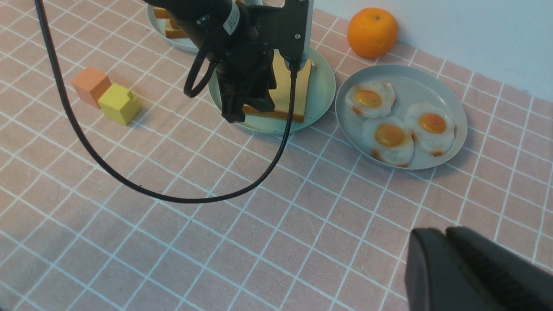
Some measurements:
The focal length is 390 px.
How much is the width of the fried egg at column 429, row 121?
That'd be about 8.3 cm.
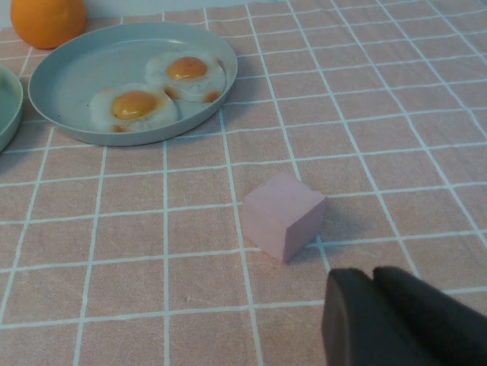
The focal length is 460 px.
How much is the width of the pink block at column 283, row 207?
That'd be about 5.0 cm.
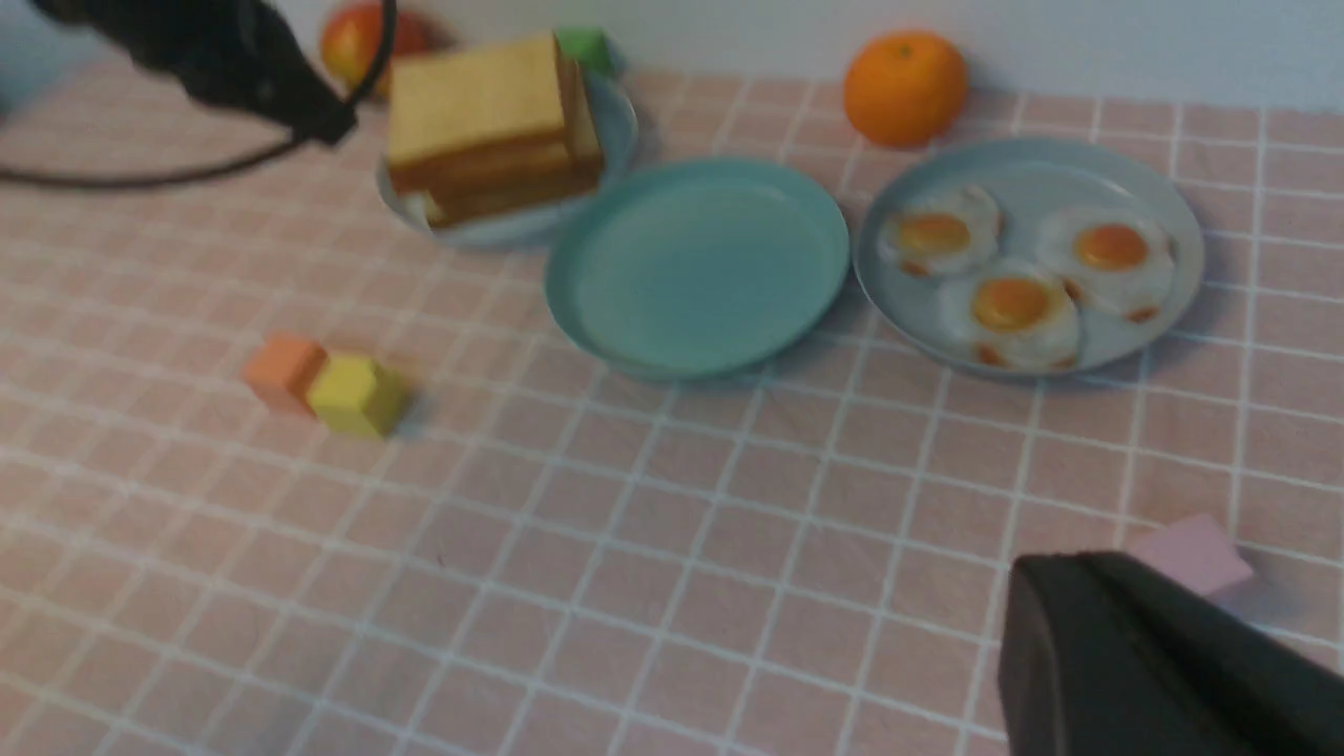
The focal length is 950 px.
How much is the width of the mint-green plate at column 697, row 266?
That'd be about 18.6 cm.
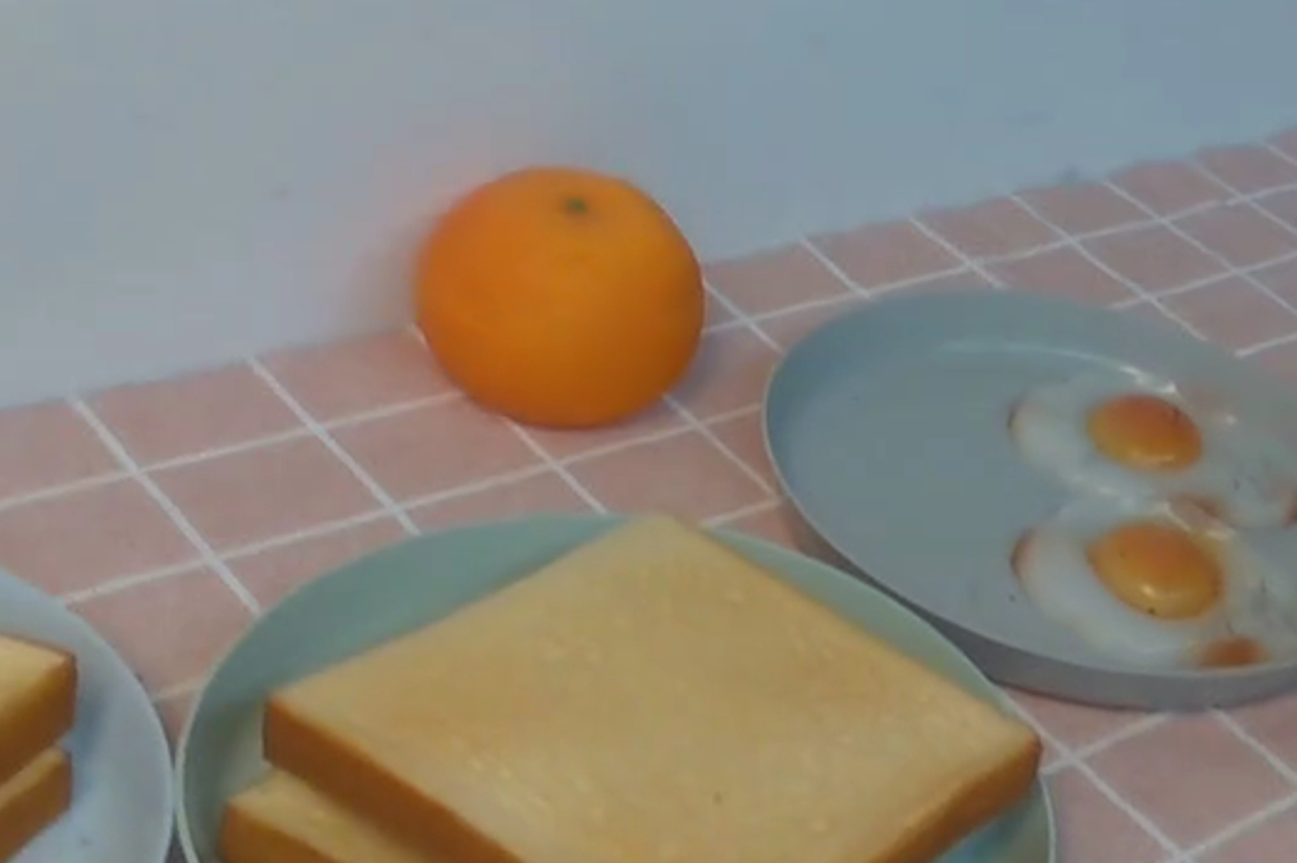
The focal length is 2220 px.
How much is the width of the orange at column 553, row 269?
That'd be about 8.3 cm.
